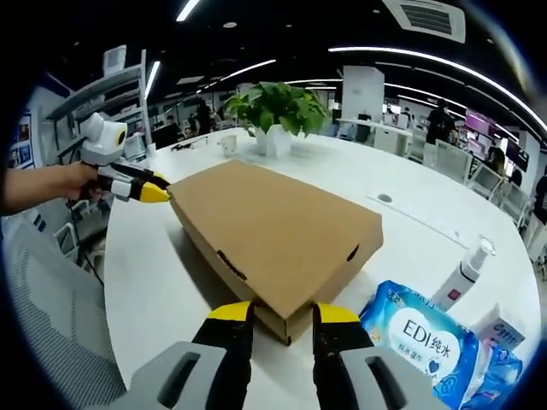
(1) Give an estimate of the distance between point (391, 110) and point (162, 242). Measure in inches. Answer in JSON.
Solution: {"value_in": 259.4}
(2) Give an estimate of the distance between the blue wipes pack at (419, 329) and point (134, 187). Measure in inches. Answer in JSON.
Solution: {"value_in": 15.0}
(3) Give an estimate of the distance between point (294, 301) and point (182, 275). Measure in inches. Answer in JSON.
Solution: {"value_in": 7.8}
(4) Give an estimate of the distance between point (307, 96) and point (240, 196). Measure in inches. Answer in JSON.
Solution: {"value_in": 21.2}
(5) Can you tell how far point (162, 242) is from the camera in inches? Answer in JSON.
Solution: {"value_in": 11.1}
